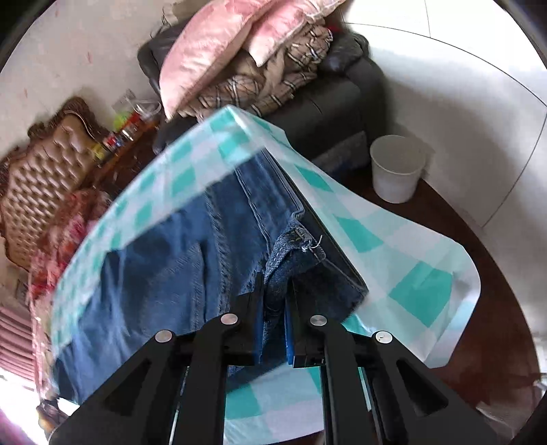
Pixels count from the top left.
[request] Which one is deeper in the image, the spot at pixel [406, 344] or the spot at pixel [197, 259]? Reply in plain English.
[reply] I think the spot at pixel [197, 259].
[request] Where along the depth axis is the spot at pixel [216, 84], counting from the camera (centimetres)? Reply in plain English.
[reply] Depth: 56.7cm.
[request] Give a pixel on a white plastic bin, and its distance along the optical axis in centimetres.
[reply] [397, 168], 76.7cm
